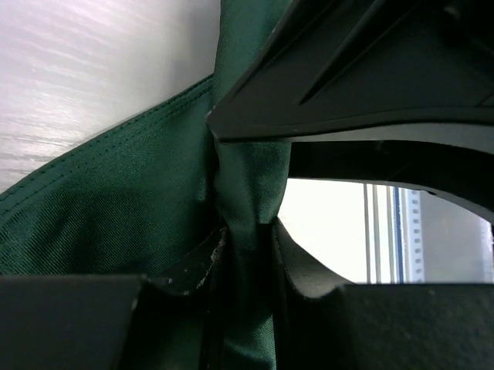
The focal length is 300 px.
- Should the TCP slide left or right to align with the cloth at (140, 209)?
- Left
